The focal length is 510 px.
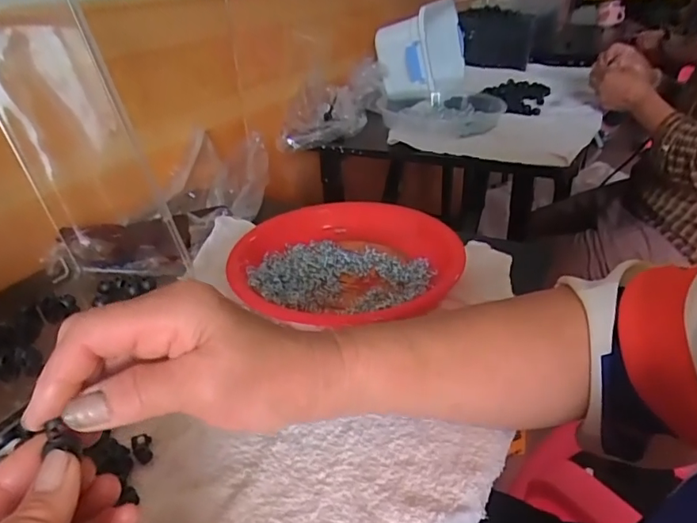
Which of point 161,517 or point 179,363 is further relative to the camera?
point 161,517

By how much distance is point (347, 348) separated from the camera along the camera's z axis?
0.869 ft

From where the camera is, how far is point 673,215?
2.964 feet

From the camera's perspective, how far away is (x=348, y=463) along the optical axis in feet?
1.059

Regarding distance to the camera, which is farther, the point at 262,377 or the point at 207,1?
the point at 207,1

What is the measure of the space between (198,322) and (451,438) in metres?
0.197

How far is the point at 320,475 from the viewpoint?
31.6 cm

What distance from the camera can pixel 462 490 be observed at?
304 millimetres

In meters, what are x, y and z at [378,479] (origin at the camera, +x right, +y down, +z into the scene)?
(0.018, 0.133, 0.313)

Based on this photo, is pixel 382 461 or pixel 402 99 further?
pixel 402 99

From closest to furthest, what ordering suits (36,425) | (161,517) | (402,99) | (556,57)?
(36,425), (161,517), (402,99), (556,57)

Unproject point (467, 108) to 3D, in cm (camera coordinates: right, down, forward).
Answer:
(24.1, -30.9, 103.9)

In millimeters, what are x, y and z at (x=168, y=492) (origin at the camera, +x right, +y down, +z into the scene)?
(-109, 140, 312)

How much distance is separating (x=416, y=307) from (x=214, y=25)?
0.470 metres

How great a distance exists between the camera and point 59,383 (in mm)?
222

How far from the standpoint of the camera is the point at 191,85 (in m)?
0.706

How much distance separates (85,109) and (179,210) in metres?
0.162

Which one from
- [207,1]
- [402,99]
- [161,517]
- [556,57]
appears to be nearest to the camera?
[161,517]

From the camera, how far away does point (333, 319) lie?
423 millimetres

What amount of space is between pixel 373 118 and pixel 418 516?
2.765 ft

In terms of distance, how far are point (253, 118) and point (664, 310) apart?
1.009 meters

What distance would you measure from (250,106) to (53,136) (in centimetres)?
64.5

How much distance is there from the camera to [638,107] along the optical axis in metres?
0.903
